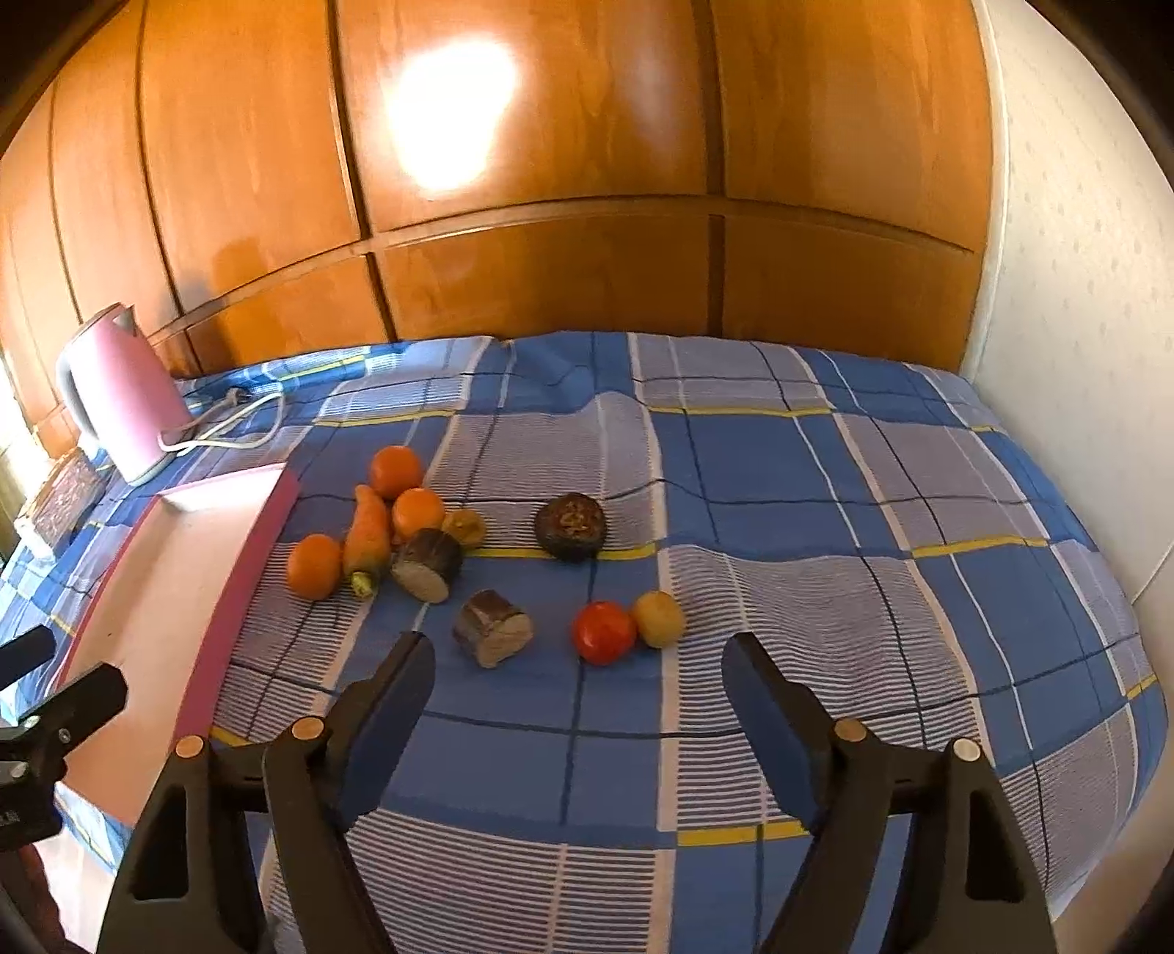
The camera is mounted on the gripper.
Query: Where is the carrot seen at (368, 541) located with respect to the camera? Answer as x, y, z in cm, with axes x right, y down, z forward.
Result: (-12.5, 1.8, 25.0)
